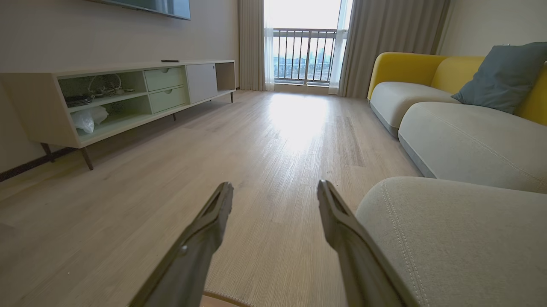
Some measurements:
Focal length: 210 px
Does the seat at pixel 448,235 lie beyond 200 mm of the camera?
yes

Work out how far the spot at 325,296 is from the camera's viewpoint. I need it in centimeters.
57.6 cm

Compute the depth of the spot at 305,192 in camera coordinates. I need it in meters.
1.012 m

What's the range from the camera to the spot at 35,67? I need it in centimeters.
106.2 cm

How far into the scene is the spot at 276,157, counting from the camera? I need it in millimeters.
1344 mm

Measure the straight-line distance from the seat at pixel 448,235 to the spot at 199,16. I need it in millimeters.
2865 mm

